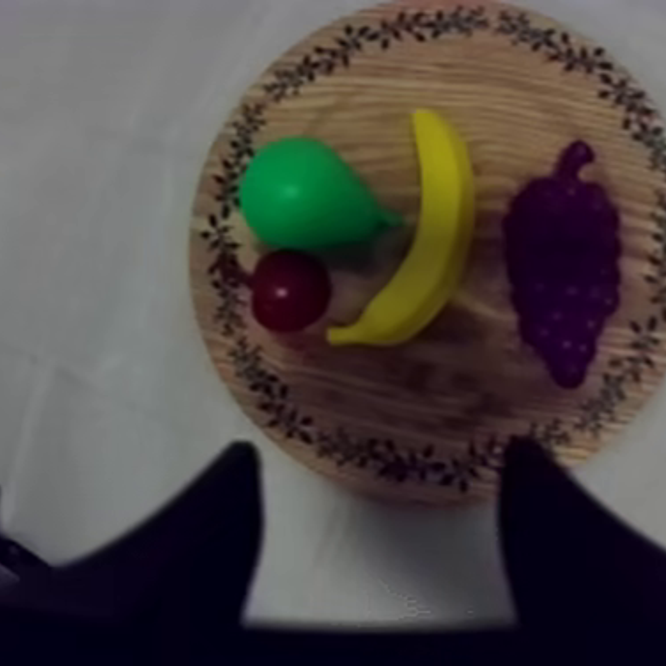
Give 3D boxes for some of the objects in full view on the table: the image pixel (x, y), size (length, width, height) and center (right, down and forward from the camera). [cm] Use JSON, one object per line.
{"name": "yellow object", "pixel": [433, 270], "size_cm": [14.0, 5.8, 3.7], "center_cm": [4.9, -5.3, 38.2]}

